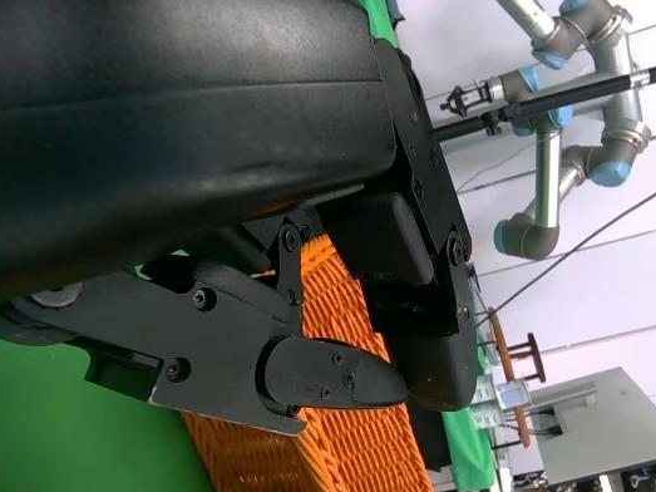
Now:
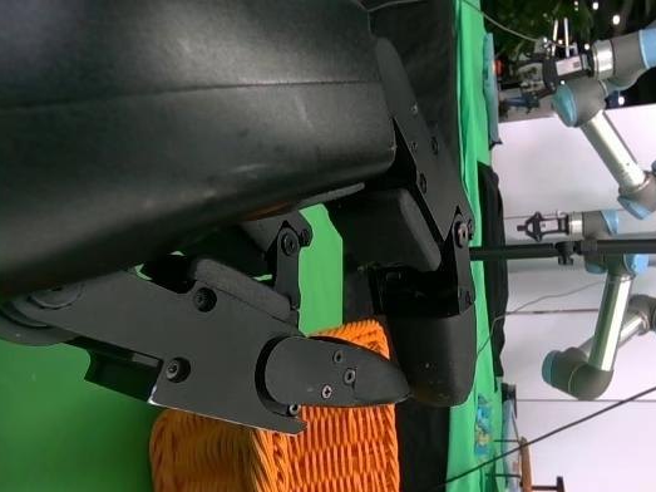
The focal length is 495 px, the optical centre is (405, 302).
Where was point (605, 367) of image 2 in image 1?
[551, 224]
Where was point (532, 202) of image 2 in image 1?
[448, 76]
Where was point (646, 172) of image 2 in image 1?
[555, 18]
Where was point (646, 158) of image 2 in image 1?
[552, 5]
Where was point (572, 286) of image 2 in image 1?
[506, 154]
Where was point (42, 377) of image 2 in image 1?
[59, 355]
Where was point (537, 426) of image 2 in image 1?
[500, 294]
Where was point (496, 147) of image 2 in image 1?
[399, 25]
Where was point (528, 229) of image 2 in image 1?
[451, 105]
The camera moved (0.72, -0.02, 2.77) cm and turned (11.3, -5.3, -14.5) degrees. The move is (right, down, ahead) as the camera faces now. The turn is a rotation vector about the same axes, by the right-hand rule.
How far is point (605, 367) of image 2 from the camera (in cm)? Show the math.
Same point in image 1: (551, 224)
Lens distortion: small
Corrected for the turn = (551, 224) rotated by (-11.3, 5.3, 14.5) degrees = (604, 366)
Disparity in x = 604 − 605 = -1 px, too small to triangulate
Depth by eye ≈ 150.9 cm
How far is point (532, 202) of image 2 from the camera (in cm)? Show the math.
Same point in image 1: (448, 76)
Lens distortion: small
Corrected for the turn = (448, 76) rotated by (-11.3, 5.3, 14.5) degrees = (531, 204)
Disparity in y = 204 − 202 = 2 px, too small to triangulate
Depth by eye ≈ 209.5 cm
